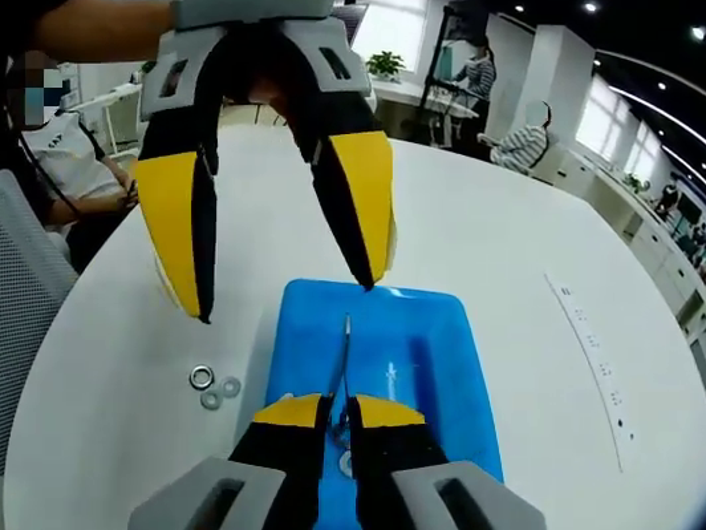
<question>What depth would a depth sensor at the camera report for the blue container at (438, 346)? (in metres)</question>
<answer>About 0.194 m</answer>
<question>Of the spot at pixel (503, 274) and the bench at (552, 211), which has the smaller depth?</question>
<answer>The spot at pixel (503, 274)</answer>
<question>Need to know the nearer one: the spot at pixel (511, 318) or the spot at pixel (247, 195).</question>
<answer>The spot at pixel (511, 318)</answer>
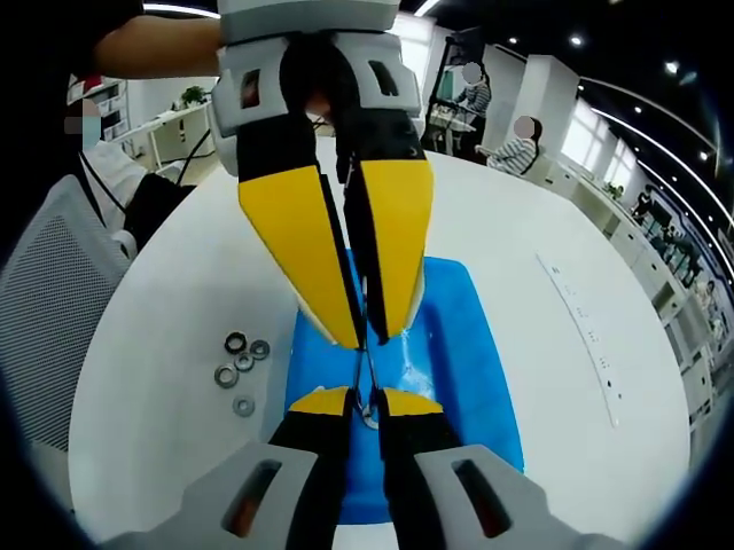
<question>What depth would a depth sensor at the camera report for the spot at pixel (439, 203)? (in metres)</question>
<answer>About 0.377 m</answer>
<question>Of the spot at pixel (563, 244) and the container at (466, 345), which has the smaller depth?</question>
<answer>The container at (466, 345)</answer>
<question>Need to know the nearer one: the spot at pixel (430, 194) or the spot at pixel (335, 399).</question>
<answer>The spot at pixel (430, 194)</answer>
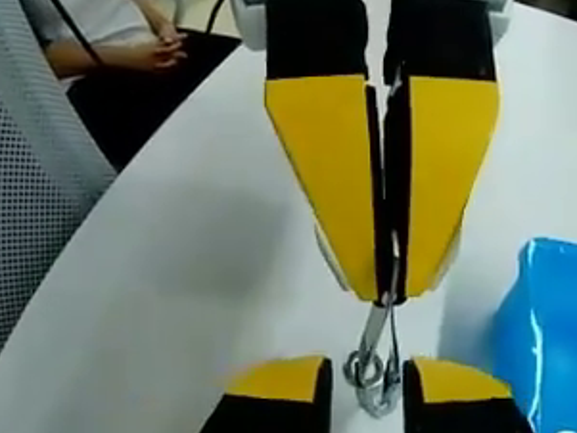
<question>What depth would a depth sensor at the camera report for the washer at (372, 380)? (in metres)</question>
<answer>About 0.170 m</answer>
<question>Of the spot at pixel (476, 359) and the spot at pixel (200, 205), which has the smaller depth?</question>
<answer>The spot at pixel (476, 359)</answer>
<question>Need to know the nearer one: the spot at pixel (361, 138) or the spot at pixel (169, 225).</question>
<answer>The spot at pixel (361, 138)</answer>
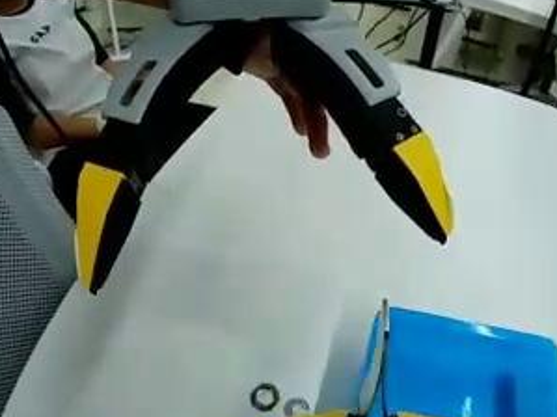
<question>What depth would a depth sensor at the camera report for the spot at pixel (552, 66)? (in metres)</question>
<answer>About 1.751 m</answer>
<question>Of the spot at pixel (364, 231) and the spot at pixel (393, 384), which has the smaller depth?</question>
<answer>The spot at pixel (393, 384)</answer>
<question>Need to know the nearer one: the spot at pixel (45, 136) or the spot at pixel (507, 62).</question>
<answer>The spot at pixel (45, 136)</answer>
